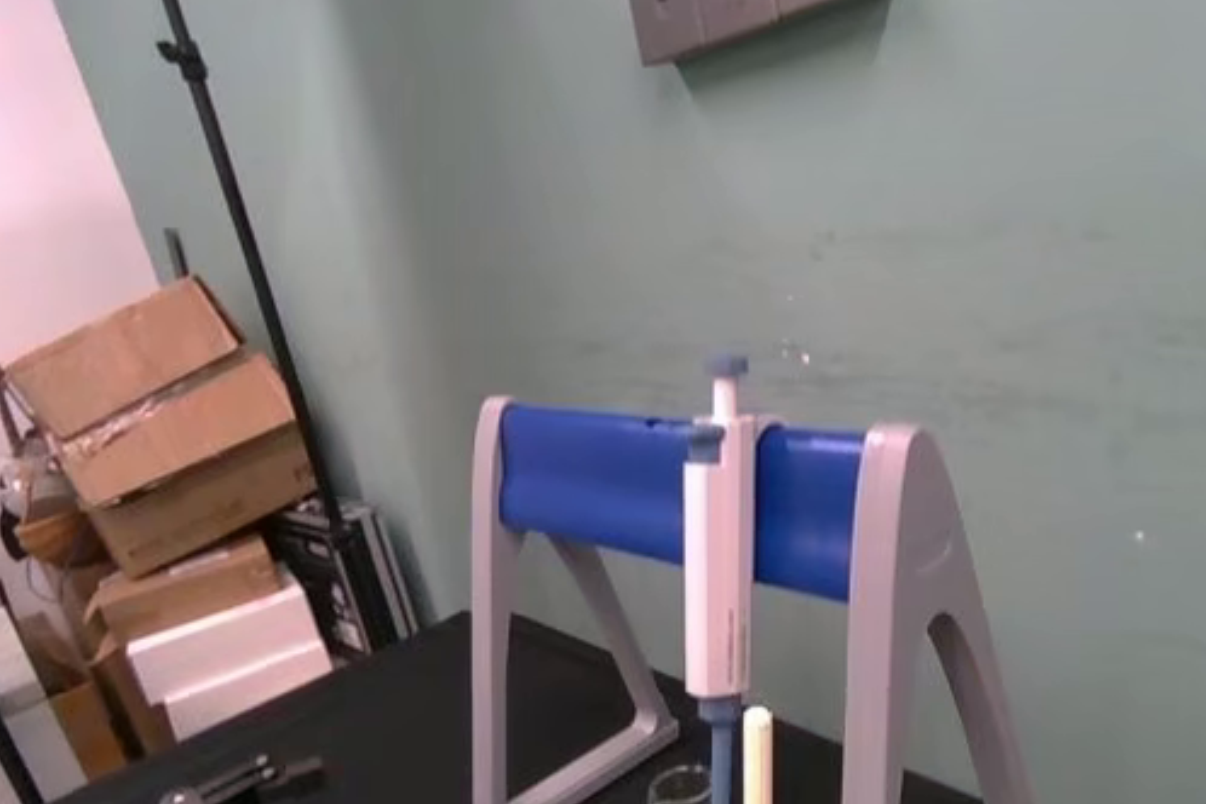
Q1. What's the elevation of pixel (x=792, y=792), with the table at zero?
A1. 0.0 cm

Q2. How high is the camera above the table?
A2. 37.5 cm

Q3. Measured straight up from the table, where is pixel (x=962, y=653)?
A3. 16.1 cm

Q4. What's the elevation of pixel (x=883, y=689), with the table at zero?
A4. 17.8 cm

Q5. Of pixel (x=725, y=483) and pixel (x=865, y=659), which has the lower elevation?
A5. pixel (x=865, y=659)

